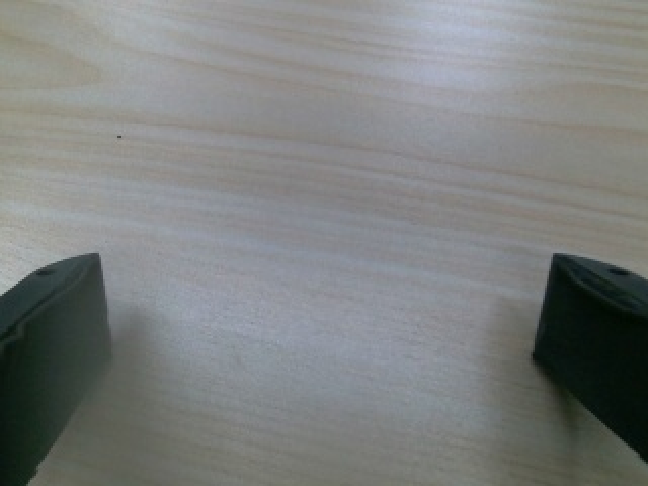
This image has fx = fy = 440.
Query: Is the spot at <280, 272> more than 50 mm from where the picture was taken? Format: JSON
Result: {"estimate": true}
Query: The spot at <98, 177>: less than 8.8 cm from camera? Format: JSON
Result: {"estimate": false}
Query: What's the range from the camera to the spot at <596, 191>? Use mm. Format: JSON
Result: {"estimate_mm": 124}
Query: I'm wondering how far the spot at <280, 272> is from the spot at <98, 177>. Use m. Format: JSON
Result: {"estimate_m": 0.057}
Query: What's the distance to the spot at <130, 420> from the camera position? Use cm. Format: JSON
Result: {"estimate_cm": 8.8}
